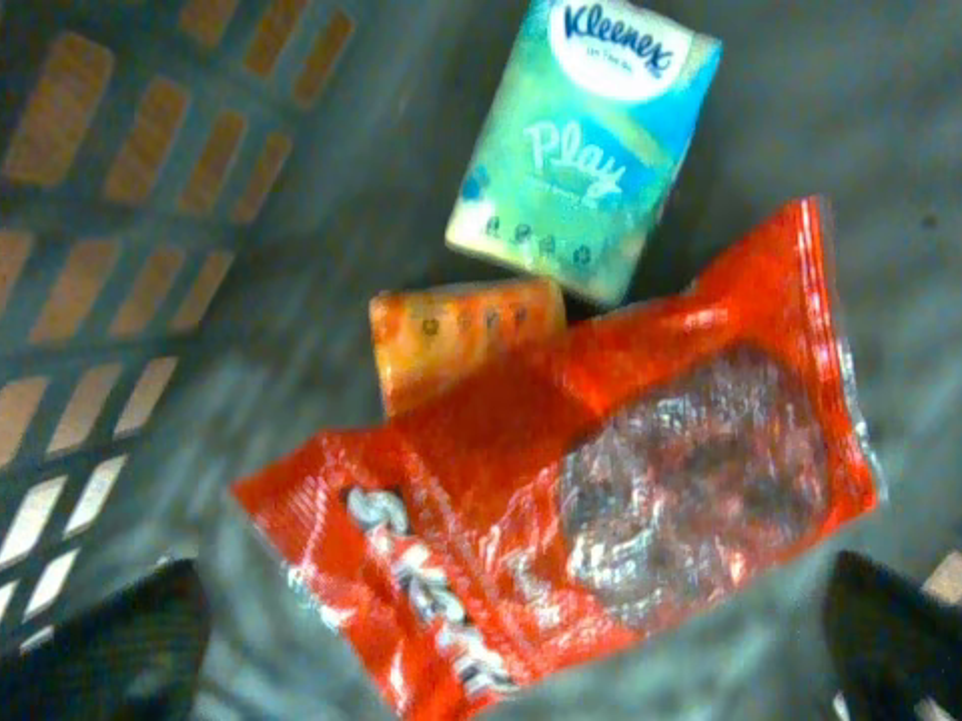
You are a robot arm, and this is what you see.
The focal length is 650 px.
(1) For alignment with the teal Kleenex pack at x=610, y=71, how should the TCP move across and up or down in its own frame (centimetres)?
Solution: right: 2.4cm, up: 6.6cm
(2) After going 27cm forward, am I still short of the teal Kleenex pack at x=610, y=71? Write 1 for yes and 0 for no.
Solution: 0
